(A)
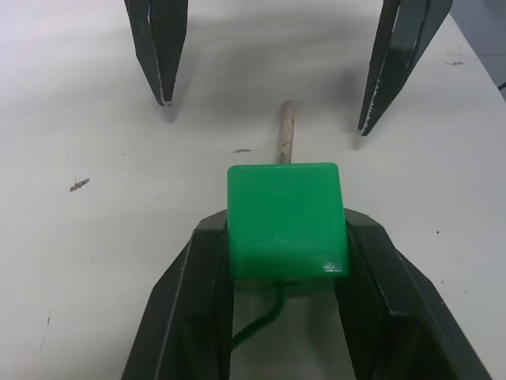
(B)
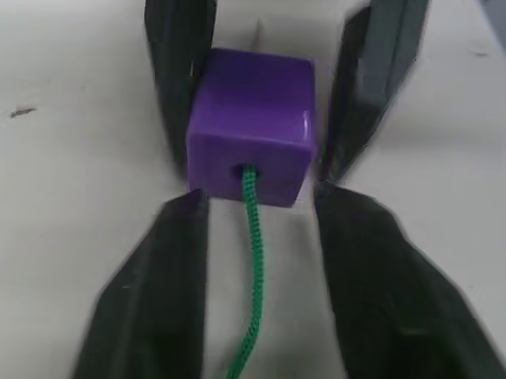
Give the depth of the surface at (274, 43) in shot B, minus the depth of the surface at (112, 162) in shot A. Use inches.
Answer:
1.0 in.
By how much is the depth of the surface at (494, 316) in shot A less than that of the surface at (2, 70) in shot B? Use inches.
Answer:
1.8 in.
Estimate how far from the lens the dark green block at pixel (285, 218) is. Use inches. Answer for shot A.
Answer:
Approx. 2.9 in.
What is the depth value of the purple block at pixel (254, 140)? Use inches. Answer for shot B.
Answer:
Approx. 3.7 in.
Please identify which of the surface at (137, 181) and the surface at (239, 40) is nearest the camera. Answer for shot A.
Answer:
The surface at (137, 181).
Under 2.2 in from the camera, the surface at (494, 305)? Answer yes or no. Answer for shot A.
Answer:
No.
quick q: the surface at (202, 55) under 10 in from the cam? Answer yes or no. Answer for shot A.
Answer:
Yes.
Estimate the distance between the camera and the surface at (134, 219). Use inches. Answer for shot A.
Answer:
Approx. 4.1 in.
